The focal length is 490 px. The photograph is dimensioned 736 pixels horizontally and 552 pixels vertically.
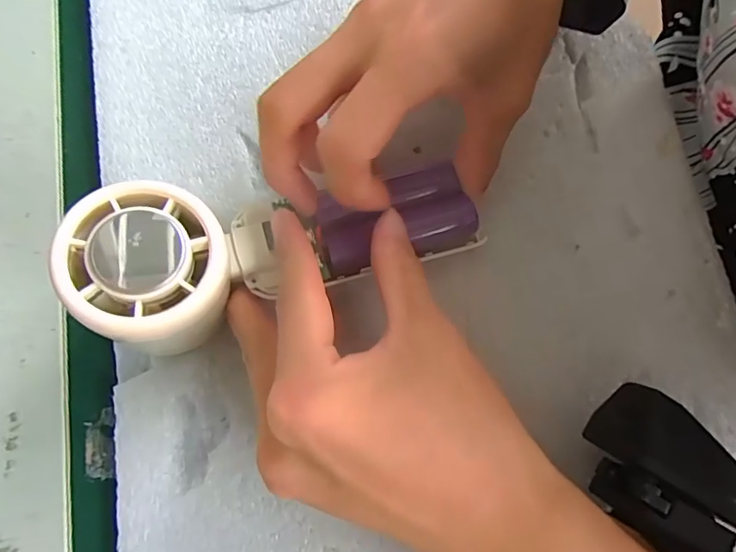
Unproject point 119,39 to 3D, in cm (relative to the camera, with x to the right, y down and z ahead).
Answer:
(-12.6, -12.0, 24.7)

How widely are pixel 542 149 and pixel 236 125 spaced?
0.15m

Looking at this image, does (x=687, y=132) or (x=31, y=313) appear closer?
(x=31, y=313)

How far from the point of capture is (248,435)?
0.21 m

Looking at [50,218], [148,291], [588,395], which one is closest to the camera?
[148,291]

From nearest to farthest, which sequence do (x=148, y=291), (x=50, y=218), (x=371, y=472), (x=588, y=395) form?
(x=371, y=472) < (x=148, y=291) < (x=588, y=395) < (x=50, y=218)

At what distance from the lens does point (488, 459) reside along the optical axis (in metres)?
0.14

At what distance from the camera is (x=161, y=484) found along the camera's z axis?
20.1 cm

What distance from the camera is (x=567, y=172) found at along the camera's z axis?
235 millimetres

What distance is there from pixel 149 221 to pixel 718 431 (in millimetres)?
247

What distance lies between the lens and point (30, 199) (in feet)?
0.78

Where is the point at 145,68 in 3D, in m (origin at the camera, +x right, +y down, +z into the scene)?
(-0.111, -0.104, 0.244)

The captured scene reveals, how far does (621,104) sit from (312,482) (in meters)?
0.23

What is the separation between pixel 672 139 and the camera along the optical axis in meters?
0.24

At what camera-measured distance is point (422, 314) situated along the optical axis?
6.59 inches

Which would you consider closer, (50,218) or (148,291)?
(148,291)

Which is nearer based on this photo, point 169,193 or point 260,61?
point 169,193

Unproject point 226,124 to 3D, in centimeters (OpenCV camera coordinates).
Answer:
(-6.9, -7.4, 23.9)

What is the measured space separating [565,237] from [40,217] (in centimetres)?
25.3

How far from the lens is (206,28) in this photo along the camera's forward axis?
0.25m

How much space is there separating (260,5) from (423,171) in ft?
0.42

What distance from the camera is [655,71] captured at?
0.808ft

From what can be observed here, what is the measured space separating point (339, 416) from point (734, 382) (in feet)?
0.61
